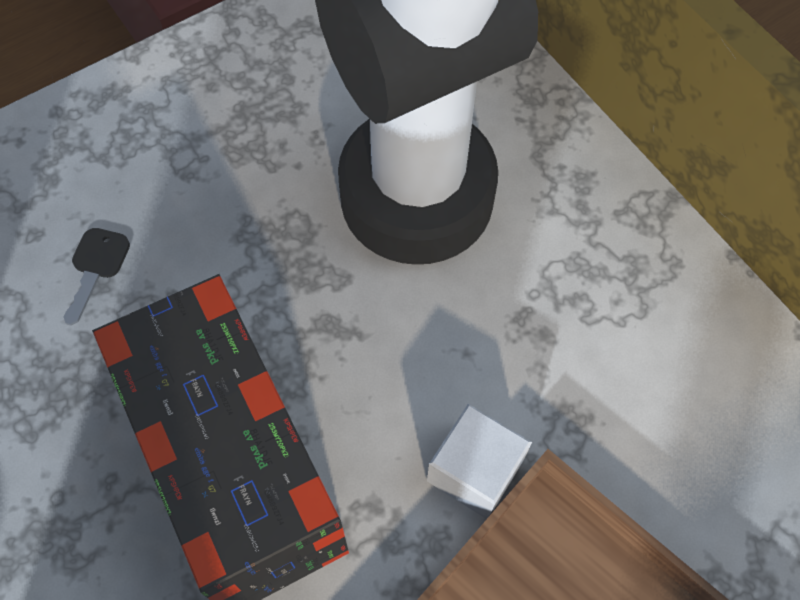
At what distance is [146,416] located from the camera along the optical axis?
15.23 inches

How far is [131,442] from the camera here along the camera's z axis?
1.510 ft

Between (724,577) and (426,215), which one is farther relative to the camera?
(426,215)

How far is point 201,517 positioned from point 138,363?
0.244ft

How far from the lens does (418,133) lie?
42.2 centimetres

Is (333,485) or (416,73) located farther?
(333,485)

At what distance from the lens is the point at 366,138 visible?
498 millimetres

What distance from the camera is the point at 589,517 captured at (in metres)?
0.443

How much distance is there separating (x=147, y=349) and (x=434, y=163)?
0.161 m

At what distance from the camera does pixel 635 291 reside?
1.634 ft

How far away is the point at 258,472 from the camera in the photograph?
1.236 ft

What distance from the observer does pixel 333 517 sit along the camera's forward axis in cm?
36.9

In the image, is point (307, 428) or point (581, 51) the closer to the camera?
point (307, 428)

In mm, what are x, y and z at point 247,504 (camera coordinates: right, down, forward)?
(-62, 83, 371)

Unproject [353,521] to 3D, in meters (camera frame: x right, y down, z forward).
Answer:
(-0.023, 0.108, 0.444)

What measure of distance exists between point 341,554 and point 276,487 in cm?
7.4

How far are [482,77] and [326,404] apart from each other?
18.3 centimetres

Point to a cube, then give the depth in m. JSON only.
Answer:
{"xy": [477, 461], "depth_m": 0.421}
